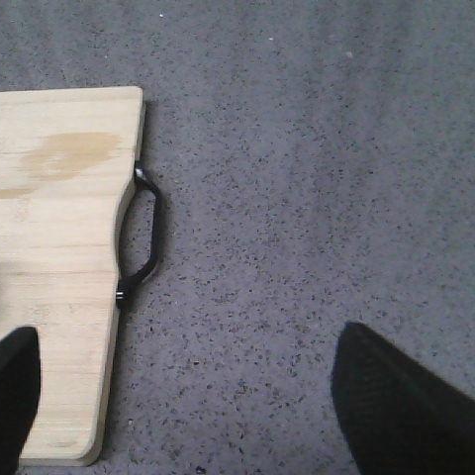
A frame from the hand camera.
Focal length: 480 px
What left-right shift would put the TCP in line with the black handle seen at column 128, row 282 in m?
=> left 0.037 meters
Would the gripper still be short of the black handle seen at column 128, row 282 after advancing 0.091 meters in the direction it points?
=> yes
